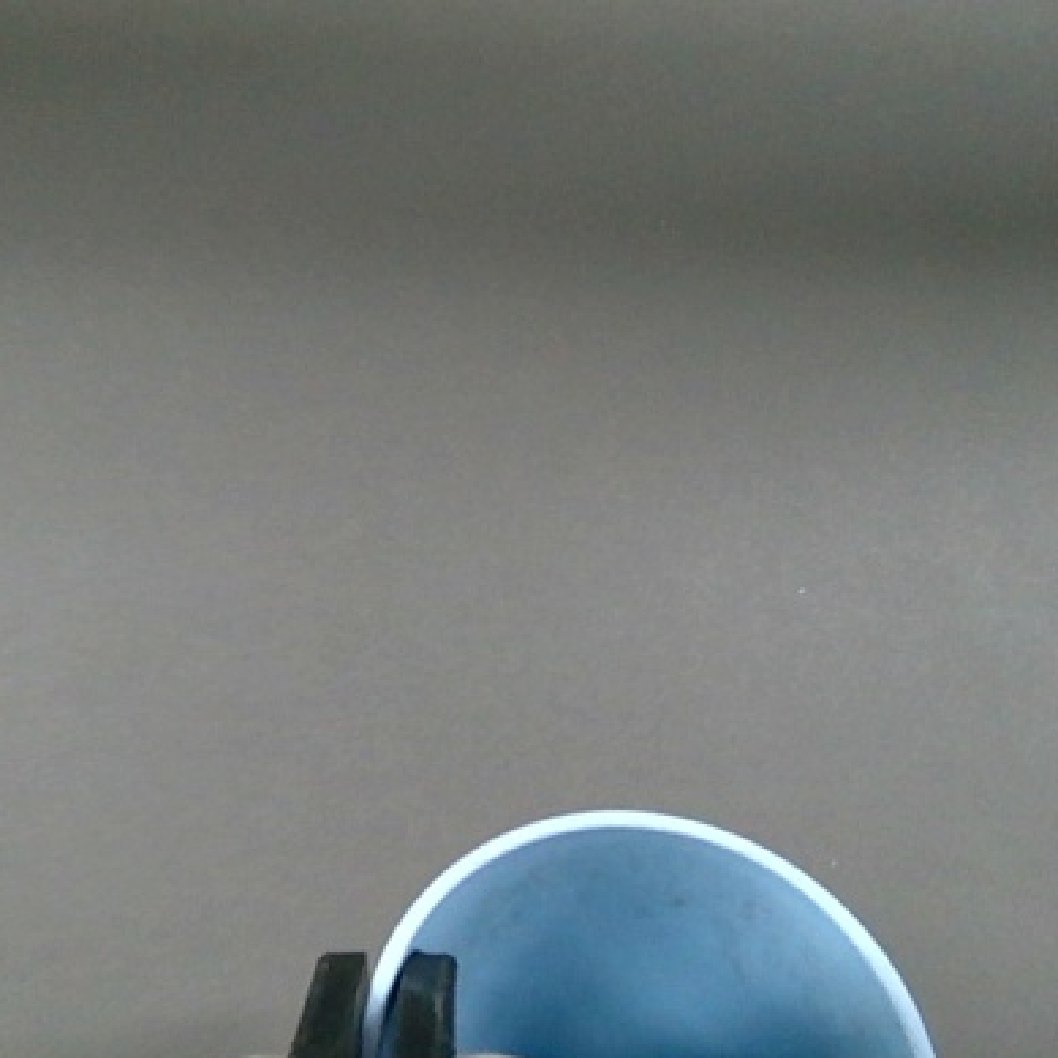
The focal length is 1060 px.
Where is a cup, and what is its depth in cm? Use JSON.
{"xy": [643, 950], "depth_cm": 18.2}
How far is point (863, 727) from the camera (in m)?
0.338
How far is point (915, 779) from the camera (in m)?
0.336
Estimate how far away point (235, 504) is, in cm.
32.9
